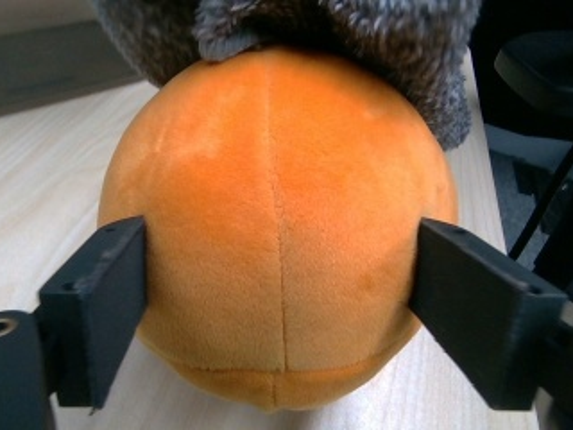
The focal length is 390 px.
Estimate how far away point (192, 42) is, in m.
0.096
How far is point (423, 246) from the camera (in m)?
0.086
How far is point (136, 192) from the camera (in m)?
0.086
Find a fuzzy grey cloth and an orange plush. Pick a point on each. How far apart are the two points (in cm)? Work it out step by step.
Fuzzy grey cloth: pixel (403, 36), depth ≈ 9.4 cm
Orange plush: pixel (278, 169), depth ≈ 7.6 cm
Difference across the image ≈ 4.8 cm
Depth difference = 9.4 - 7.6 = 1.8 cm
Straight-line distance = √(difference across the image² + depth difference²) = √(4.8² + 1.8²) = 5.1 cm
